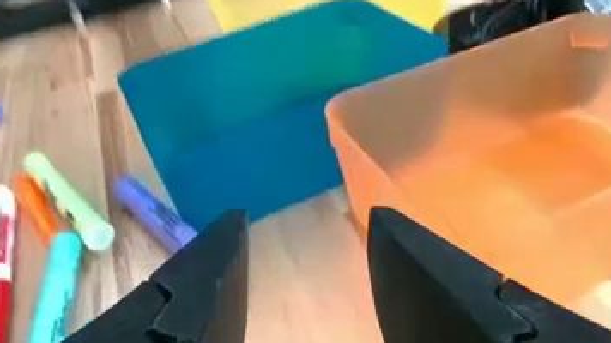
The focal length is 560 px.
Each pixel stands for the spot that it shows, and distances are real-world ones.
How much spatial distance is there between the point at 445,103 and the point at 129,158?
0.224 meters

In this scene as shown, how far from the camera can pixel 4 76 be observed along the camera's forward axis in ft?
1.803

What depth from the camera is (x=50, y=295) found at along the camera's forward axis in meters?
0.290

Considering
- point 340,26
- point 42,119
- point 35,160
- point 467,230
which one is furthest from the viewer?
point 42,119

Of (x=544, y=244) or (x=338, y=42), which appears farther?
(x=338, y=42)

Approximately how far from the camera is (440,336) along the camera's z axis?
2.97 inches

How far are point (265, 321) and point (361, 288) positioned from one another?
0.050 meters

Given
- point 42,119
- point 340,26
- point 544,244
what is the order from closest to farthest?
point 544,244
point 340,26
point 42,119

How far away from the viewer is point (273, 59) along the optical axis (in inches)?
16.33

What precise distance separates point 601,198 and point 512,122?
0.144m

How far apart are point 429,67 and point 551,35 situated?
82mm

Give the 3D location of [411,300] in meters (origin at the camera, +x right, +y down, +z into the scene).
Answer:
(0.015, 0.019, 0.085)

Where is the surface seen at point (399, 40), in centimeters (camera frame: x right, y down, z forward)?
(6.3, -9.0, 38.2)

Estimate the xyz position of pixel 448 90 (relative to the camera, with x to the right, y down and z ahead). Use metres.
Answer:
(0.082, -0.048, 0.328)

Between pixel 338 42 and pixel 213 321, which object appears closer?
pixel 213 321

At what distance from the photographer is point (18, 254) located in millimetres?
335

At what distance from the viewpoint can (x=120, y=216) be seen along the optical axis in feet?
1.155

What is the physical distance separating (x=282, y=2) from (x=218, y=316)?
48.9cm

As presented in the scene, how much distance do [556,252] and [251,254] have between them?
0.153 meters

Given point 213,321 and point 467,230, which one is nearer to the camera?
point 213,321

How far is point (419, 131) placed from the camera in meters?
0.336

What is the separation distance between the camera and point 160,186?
0.371m

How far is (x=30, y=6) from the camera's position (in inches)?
26.03
